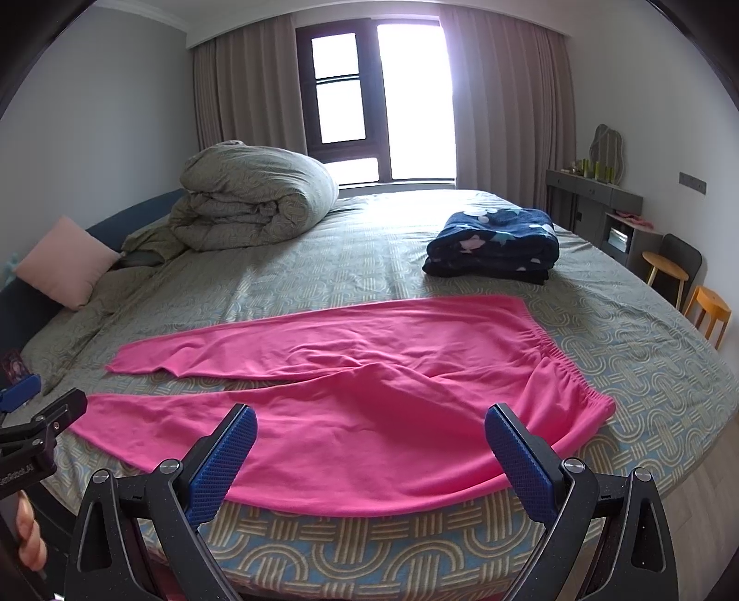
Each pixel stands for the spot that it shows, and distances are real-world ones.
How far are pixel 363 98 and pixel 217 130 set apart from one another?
1.20 m

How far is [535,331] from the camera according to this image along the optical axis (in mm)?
347

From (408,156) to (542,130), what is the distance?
1.22 metres

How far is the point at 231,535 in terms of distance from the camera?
175 millimetres

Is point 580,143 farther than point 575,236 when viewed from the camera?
Yes

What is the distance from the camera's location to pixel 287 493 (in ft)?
0.67

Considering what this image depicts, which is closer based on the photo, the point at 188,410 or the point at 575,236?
the point at 188,410

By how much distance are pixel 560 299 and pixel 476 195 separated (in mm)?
868

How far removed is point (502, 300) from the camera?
42.2 cm

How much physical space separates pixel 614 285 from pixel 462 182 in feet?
6.17

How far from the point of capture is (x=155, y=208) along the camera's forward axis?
1103 mm

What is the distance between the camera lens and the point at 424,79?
5.286 feet

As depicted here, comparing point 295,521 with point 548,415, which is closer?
point 295,521

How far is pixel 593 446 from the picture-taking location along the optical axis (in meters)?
0.21

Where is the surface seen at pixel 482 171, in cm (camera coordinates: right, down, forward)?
(90.2, -122.4, 195.1)

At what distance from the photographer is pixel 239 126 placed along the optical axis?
1678mm

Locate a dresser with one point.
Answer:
(596, 204)

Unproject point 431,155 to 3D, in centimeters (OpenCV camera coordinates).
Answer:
(49.7, -139.0, 204.2)
